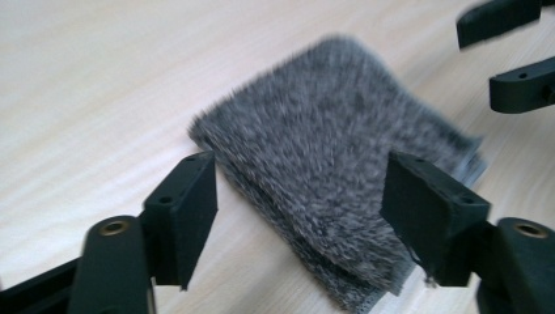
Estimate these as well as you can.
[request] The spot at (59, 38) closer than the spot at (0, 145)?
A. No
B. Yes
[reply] A
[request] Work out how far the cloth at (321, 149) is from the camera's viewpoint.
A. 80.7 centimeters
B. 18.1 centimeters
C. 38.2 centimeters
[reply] B
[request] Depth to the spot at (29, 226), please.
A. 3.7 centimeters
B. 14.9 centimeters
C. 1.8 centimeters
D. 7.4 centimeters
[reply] B
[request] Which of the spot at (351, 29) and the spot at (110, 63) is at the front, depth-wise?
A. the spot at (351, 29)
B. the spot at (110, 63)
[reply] B
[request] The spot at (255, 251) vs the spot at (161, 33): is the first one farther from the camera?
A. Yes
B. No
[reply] B
